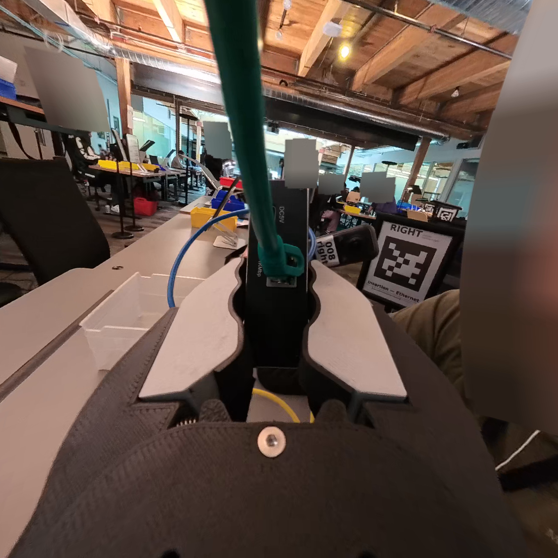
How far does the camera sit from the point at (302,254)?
Around 4.0 in

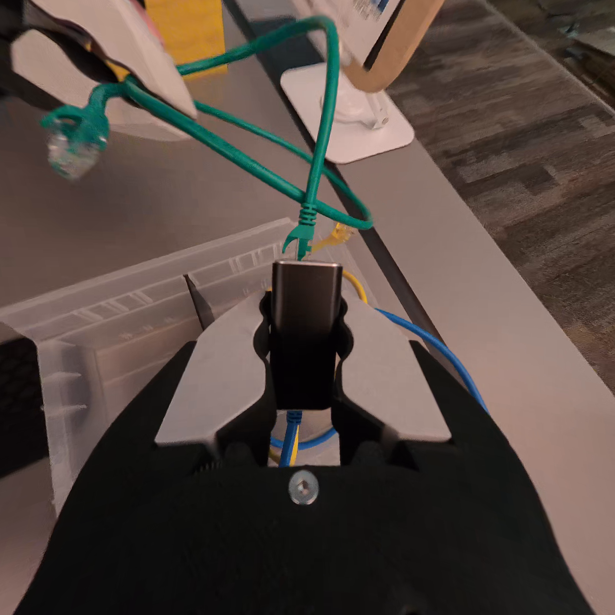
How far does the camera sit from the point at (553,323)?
Around 13.2 in

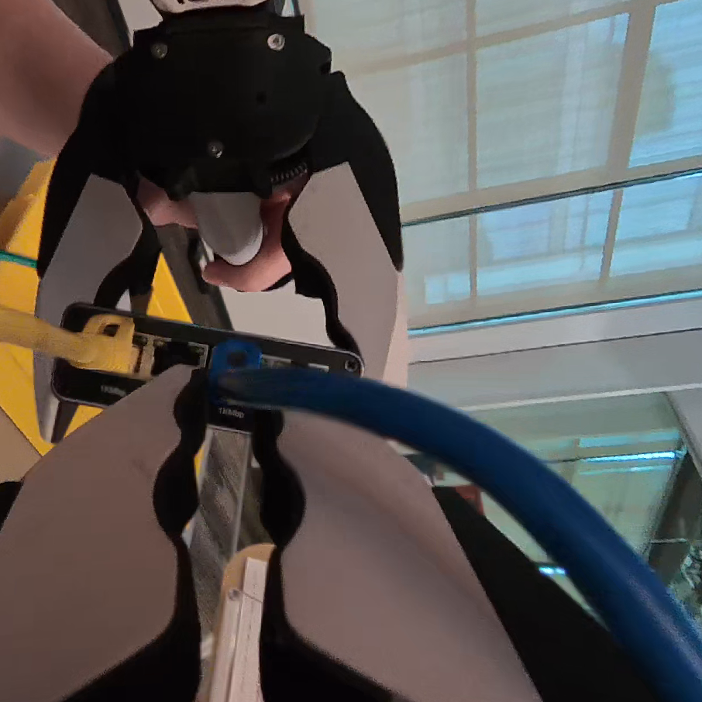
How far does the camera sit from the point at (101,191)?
Around 8.2 in

